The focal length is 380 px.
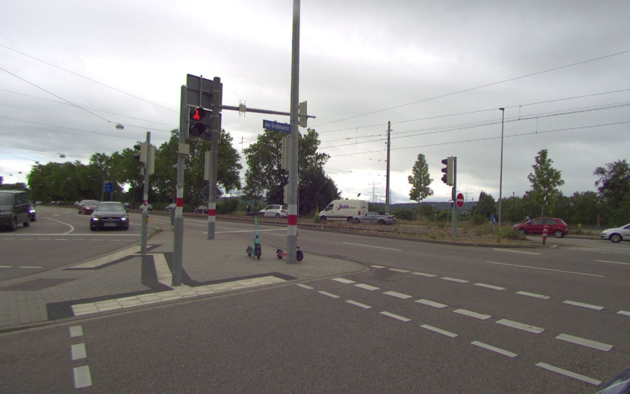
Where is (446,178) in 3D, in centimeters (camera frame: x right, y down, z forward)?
(561, -78, 1671)

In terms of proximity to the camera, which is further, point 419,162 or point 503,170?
point 419,162

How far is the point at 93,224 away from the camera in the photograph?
18826 mm

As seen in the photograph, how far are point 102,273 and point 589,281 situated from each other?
1015cm

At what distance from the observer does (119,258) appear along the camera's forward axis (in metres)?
10.4

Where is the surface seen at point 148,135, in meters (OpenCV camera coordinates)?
(-4.94, -1.76, 11.25)

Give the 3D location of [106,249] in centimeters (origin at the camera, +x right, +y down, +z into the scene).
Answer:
(-678, 165, 1218)

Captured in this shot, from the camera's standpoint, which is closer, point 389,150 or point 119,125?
point 119,125

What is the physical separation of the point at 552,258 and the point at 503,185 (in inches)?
1234

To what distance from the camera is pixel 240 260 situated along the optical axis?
1007 cm

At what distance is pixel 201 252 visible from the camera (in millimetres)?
11592

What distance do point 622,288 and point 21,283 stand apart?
37.4ft

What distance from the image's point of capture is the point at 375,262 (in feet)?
32.6

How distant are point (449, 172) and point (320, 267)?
9.93m

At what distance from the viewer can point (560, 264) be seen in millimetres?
10407

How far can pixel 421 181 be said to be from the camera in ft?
149

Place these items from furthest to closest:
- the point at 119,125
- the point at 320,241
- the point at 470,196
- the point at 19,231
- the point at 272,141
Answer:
the point at 272,141
the point at 119,125
the point at 19,231
the point at 470,196
the point at 320,241

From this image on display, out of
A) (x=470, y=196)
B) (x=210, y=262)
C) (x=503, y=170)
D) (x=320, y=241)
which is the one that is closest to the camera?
(x=210, y=262)

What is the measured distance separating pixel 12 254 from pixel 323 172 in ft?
150

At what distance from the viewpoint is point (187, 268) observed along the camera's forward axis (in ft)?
28.7

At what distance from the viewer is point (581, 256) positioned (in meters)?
12.3

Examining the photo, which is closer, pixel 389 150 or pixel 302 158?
pixel 389 150

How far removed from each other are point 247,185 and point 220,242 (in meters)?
52.5
